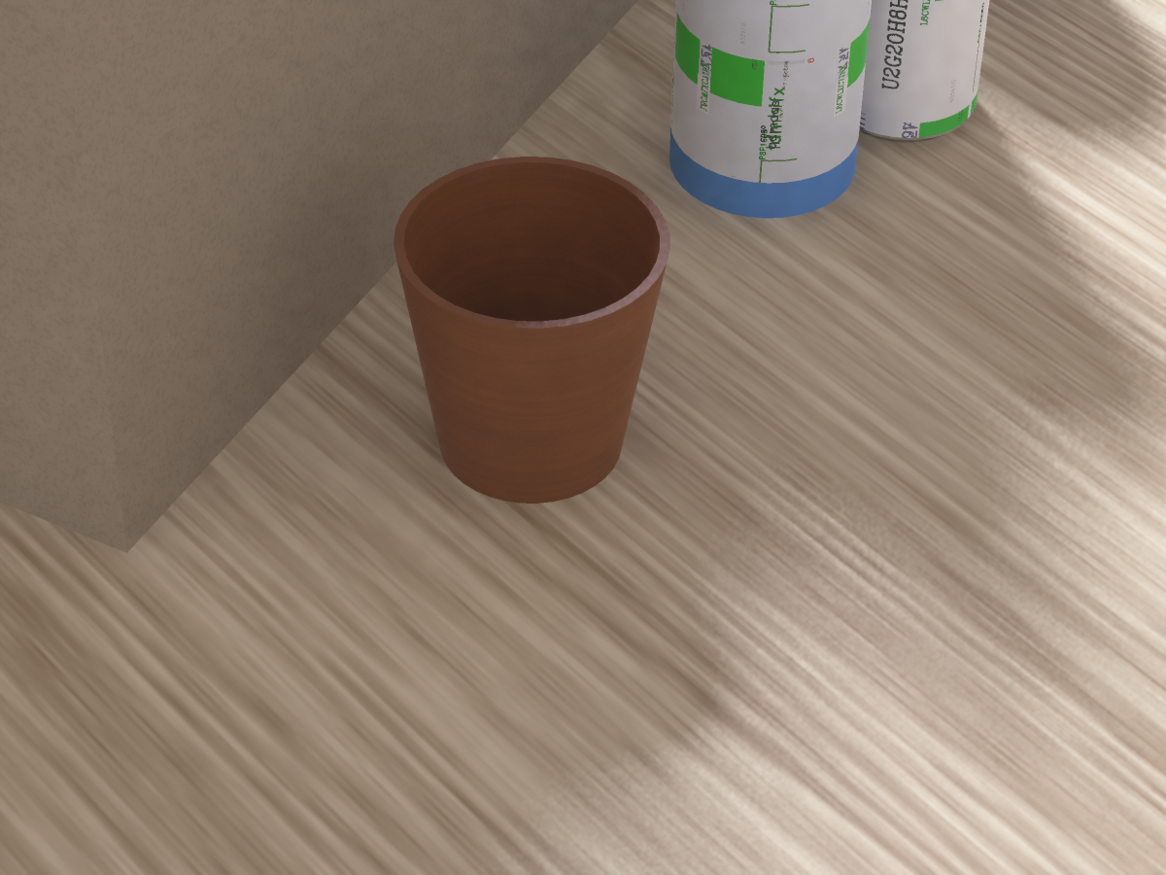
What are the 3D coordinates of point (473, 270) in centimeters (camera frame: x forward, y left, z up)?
(92.3, 3.4, 5.1)

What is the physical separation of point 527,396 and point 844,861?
6.54 inches

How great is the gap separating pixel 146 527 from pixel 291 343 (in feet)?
0.28

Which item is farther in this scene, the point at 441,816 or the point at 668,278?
the point at 668,278

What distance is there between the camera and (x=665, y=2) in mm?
1116

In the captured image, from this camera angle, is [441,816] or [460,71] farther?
[460,71]

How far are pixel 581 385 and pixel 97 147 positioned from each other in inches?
6.32

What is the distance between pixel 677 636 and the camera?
873 millimetres

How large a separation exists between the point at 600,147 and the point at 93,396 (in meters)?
0.26

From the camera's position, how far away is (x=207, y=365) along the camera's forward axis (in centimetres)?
90.2

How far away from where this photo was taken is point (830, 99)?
0.99m

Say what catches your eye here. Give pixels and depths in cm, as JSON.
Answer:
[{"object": "cup", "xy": [539, 265], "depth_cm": 92.9}]

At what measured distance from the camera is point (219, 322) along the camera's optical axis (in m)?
0.90

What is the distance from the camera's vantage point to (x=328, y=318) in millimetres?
967

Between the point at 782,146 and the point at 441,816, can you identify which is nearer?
the point at 441,816

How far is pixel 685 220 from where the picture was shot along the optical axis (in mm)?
1019

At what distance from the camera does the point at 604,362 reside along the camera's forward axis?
0.87m

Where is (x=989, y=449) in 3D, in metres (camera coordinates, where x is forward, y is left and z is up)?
(0.935, -0.126, -0.004)
